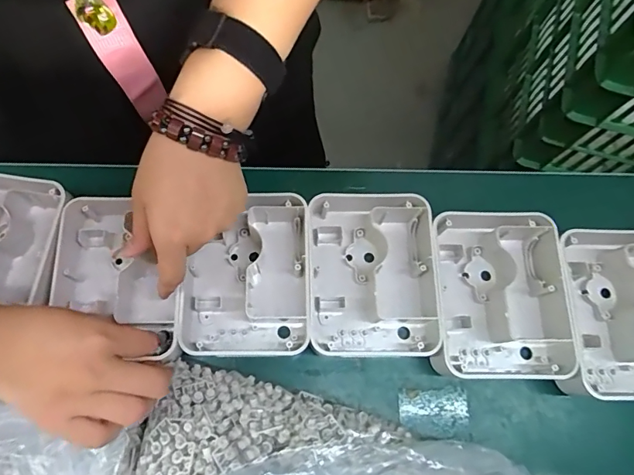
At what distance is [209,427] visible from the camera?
0.306m

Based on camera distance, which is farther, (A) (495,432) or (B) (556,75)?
(B) (556,75)

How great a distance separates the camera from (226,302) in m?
0.373

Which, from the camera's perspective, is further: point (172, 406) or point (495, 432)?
point (495, 432)

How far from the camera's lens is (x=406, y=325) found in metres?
0.383

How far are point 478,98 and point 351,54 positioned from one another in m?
0.542

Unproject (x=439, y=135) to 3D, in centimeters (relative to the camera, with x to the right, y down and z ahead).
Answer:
(29.4, -24.7, 113.4)

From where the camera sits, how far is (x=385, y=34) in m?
1.342

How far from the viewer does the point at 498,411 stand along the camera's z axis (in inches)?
14.73

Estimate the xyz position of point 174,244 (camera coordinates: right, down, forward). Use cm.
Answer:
(-9.4, 0.4, 29.6)

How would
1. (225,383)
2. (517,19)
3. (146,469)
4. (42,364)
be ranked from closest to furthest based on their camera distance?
1. (42,364)
2. (146,469)
3. (225,383)
4. (517,19)

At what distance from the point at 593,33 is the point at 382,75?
34.46 inches

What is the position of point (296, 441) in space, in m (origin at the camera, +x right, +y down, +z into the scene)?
(-0.015, 0.140, 0.313)

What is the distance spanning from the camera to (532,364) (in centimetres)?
37.8

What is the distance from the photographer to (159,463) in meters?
0.300

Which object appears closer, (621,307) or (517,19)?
(621,307)

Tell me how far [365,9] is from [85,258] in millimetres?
1194

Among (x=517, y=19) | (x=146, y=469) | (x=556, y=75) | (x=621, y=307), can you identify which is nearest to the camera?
(x=146, y=469)

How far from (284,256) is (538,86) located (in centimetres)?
49.3

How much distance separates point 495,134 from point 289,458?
0.656 metres

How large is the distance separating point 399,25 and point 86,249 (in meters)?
1.207

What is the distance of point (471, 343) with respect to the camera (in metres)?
0.383

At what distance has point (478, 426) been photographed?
370 mm
